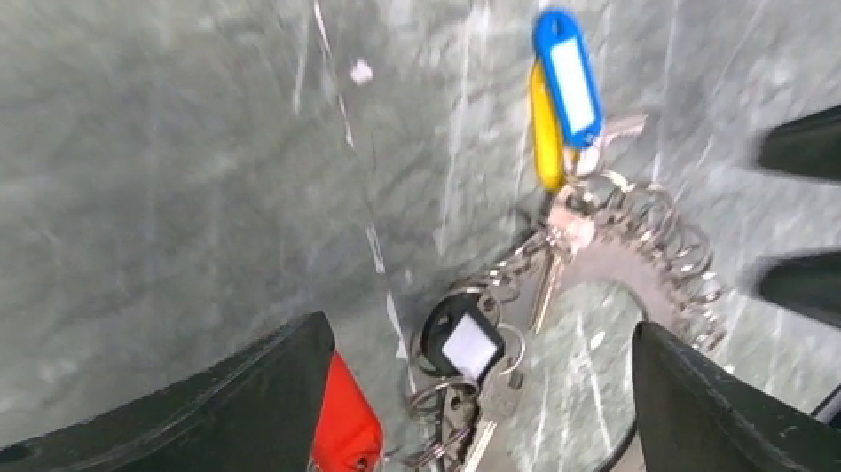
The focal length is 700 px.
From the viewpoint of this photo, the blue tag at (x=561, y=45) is 236 mm away.
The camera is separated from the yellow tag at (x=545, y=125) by 241 mm.
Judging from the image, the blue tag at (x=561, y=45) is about 49 mm long.
